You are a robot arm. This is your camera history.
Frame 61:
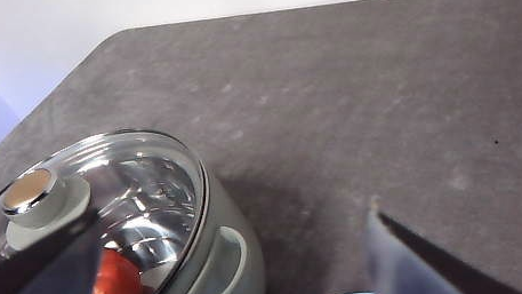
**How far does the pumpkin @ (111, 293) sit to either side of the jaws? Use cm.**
left by 9.6

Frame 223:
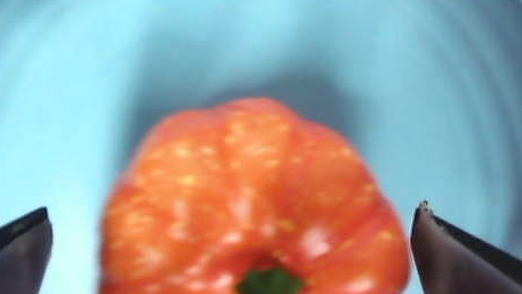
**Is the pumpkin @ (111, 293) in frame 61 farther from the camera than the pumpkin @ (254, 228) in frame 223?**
yes

